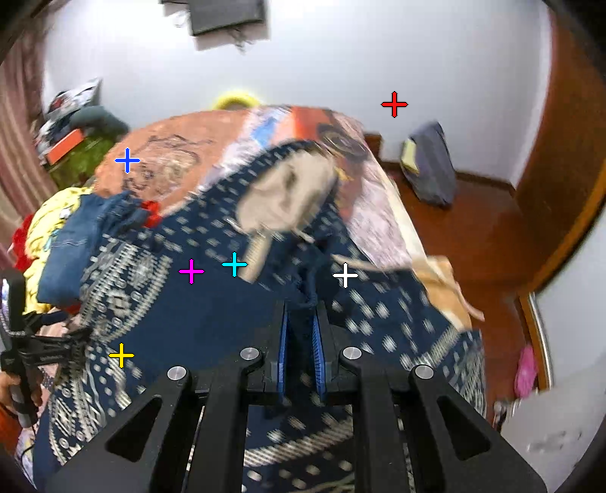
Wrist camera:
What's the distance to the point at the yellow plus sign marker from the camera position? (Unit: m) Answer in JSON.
{"result_m": 0.20}
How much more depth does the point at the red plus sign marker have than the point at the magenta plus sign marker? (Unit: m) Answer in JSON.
{"result_m": 0.81}
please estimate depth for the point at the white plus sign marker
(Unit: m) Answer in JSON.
{"result_m": 0.25}
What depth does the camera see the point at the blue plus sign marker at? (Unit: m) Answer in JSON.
{"result_m": 0.47}
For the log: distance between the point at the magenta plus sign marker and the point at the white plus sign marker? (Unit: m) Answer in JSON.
{"result_m": 0.18}
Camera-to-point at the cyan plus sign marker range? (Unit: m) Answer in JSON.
{"result_m": 0.27}
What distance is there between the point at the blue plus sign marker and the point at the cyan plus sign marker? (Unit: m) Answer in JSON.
{"result_m": 0.50}
